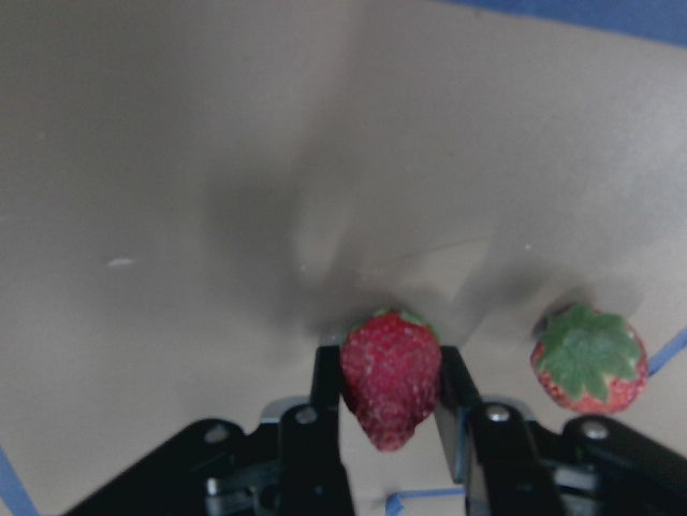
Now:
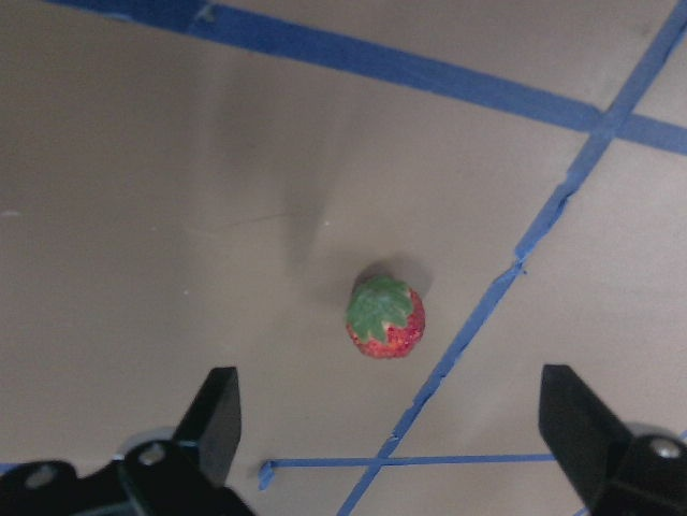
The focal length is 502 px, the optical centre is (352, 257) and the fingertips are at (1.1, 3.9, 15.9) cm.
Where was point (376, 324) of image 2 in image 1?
[594, 377]
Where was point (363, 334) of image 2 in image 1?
[574, 390]
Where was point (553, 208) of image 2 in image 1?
out of view
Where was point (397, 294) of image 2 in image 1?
[619, 335]
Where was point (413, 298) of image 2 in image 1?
[635, 338]
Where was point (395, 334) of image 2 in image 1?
[620, 390]
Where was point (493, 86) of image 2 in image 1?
out of view
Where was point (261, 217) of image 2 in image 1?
[443, 245]
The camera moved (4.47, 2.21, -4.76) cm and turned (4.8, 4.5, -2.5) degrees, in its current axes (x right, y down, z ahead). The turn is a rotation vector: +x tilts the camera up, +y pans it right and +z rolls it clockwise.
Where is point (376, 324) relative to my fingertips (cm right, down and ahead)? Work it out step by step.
In image 1: (594, 377)
Lens distortion: small
Corrected for the turn = (594, 377) rotated by (-4.8, -4.5, 2.5) degrees = (546, 427)
Shift in x = 546 - 376 = 170 px
Pixels from centre = 546 - 352 = 194 px
Depth = (focal length * move right - pixels from centre * move ahead) / shift = (502 * 4.47 - 194 * (-4.76)) / 170 = (2243.94 - (-923.44)) / 170 = 3167.38 / 170 = 18.6 cm
Right of the camera = (x - centre x) * depth / focal length = (376 - 352) * 18.6 / 502 = 0.9 cm
Down from the camera = (y - centre y) * depth / focal length = (324 - 257) * 18.6 / 502 = 2.5 cm
From the fingertips = (right, down, depth) - fingertips = (0.9, 2.5, 18.6) - (1.1, 3.9, 15.9) = (-0.2, -1.4, 2.7) cm
Between the fingers? no
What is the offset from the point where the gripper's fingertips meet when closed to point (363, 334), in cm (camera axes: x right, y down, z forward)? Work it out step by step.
In image 1: (574, 390)
Lens distortion: small
Corrected for the turn = (574, 390) rotated by (-4.8, -4.5, 2.5) degrees = (527, 440)
Shift in x = 527 - 363 = 164 px
Pixels from centre = 527 - 352 = 175 px
Depth = (focal length * move right - pixels from centre * move ahead) / shift = (502 * 4.47 - 175 * (-4.76)) / 164 = (2243.94 - (-833)) / 164 = 3076.94 / 164 = 18.8 cm
Right of the camera = (x - centre x) * depth / focal length = (363 - 352) * 18.8 / 502 = 0.4 cm
Down from the camera = (y - centre y) * depth / focal length = (334 - 257) * 18.8 / 502 = 2.9 cm
From the fingertips = (right, down, depth) - fingertips = (0.4, 2.9, 18.8) - (1.1, 3.9, 15.9) = (-0.7, -1.0, 2.9) cm
Between the fingers? no
